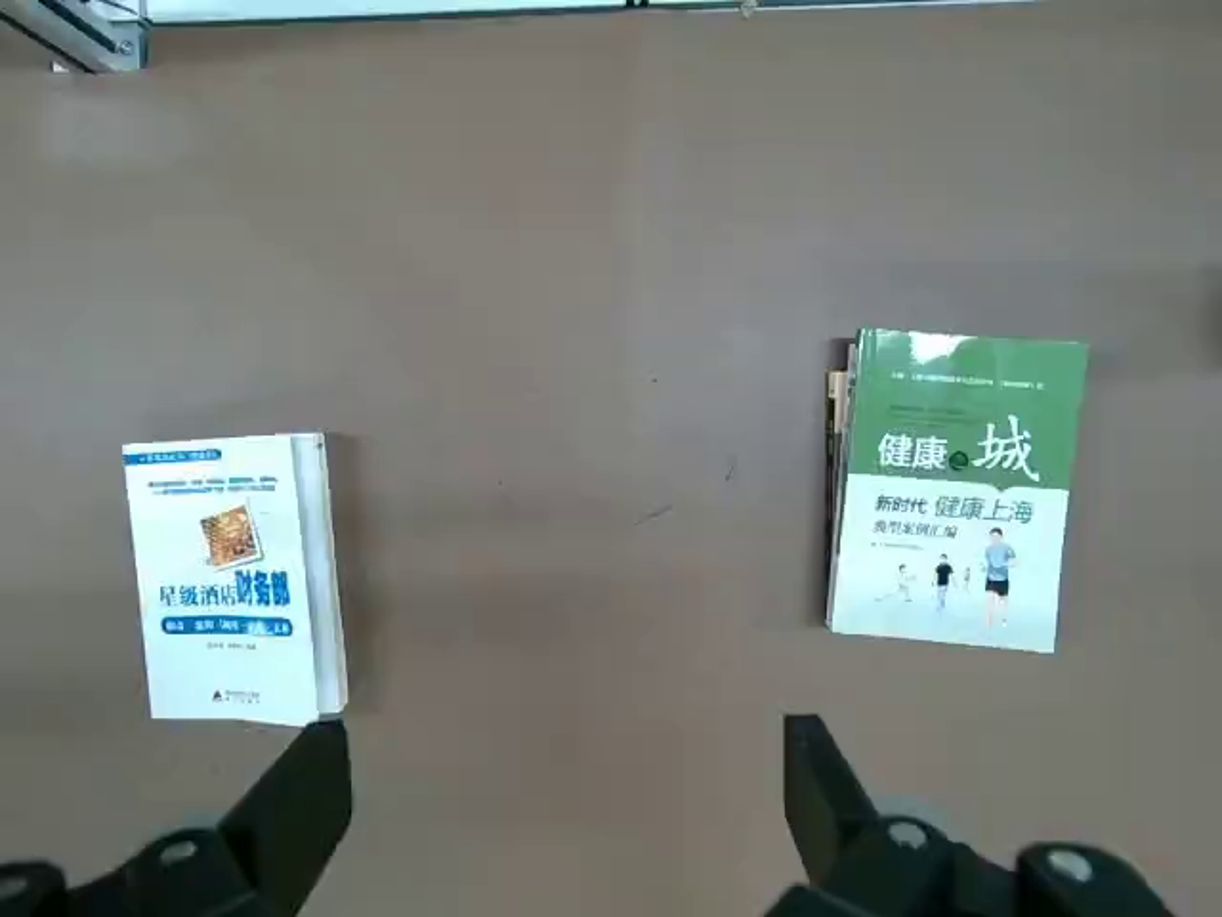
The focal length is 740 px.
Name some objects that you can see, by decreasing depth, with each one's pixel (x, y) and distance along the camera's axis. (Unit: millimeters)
- white book: [233, 539]; 600 mm
- green and white book: [951, 509]; 572 mm

